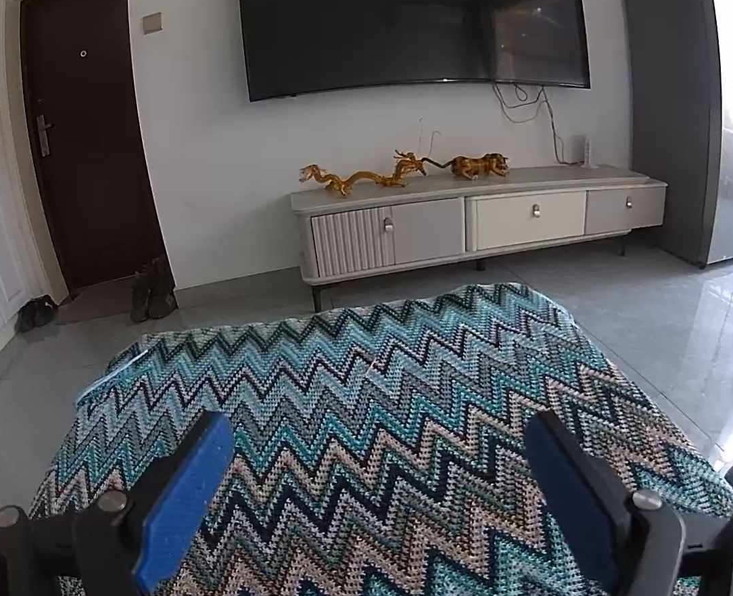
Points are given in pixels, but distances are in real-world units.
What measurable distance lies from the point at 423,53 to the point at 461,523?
66.87 inches

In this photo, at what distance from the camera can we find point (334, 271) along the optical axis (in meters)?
1.53

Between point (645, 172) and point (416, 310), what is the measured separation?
2.09 m

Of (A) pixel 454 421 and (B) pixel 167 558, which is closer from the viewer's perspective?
(B) pixel 167 558

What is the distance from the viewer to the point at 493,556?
0.23m

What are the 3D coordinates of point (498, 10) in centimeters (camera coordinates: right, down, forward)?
(56.6, -126.6, 144.0)

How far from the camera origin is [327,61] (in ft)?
4.68

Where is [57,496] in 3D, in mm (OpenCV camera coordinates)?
(-292, 184, 275)

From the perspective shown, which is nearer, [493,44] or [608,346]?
[608,346]

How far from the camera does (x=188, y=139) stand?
149.4 cm

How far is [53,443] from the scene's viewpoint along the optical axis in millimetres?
1015

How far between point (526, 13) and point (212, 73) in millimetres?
1391

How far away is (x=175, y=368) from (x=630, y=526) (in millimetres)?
497

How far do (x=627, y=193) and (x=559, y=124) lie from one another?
47.2 cm

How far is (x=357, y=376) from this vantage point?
1.408 ft

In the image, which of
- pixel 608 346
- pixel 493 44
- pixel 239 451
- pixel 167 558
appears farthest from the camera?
pixel 493 44

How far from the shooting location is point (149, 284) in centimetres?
181.4

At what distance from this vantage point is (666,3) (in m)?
1.25

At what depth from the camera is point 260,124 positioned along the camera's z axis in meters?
1.51

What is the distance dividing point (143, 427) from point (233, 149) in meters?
1.41

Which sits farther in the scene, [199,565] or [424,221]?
[424,221]

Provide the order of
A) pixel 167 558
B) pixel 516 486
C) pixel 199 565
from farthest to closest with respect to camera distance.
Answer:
1. pixel 516 486
2. pixel 199 565
3. pixel 167 558

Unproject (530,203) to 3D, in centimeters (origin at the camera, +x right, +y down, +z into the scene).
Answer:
(67.1, -38.8, 158.4)
